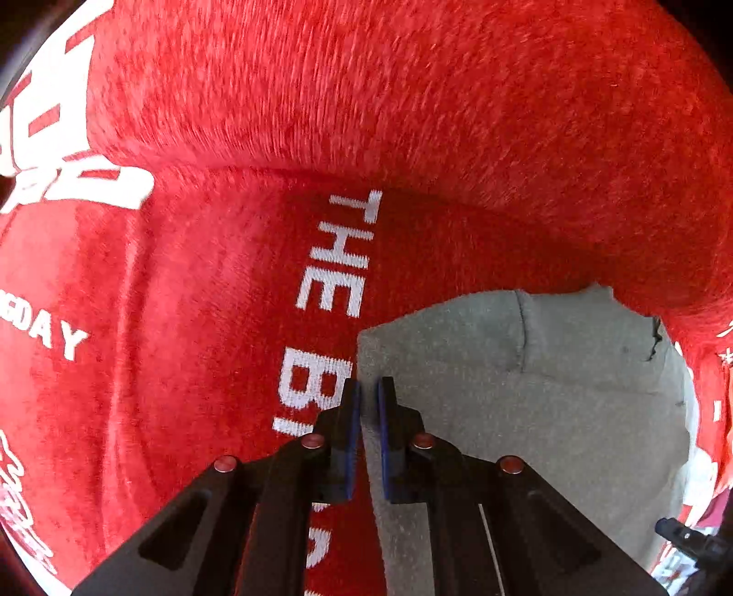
Query: From the camera, how far is the spot at pixel x=451, y=97? Give it in mm.
Result: 79
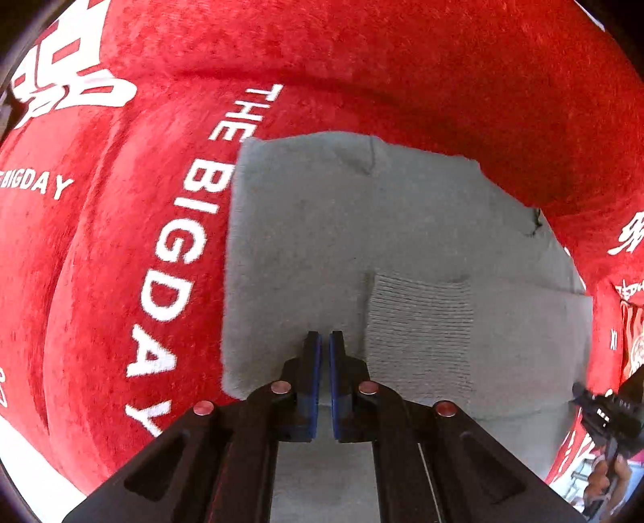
Query: From the camera, how far is the spot at pixel x=314, y=298? Give it in mm.
Result: 133
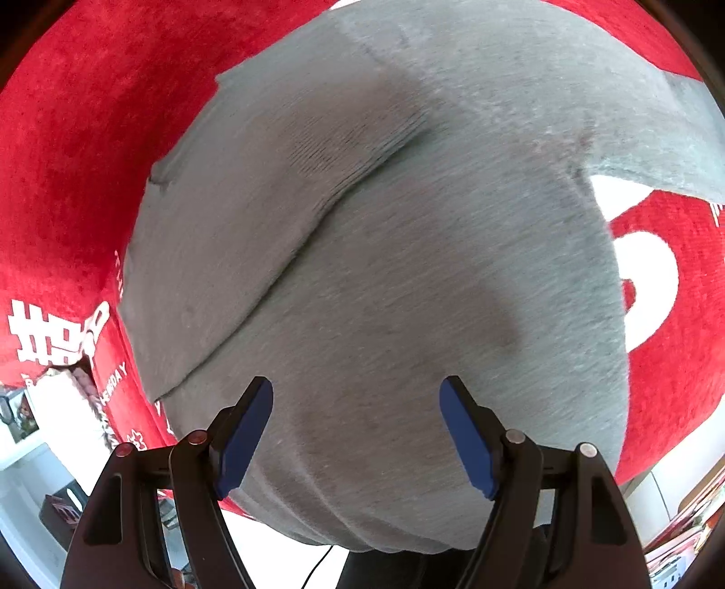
Query: From the camera, how far is the spot at pixel x=248, y=447? Give it in mm.
Result: 85
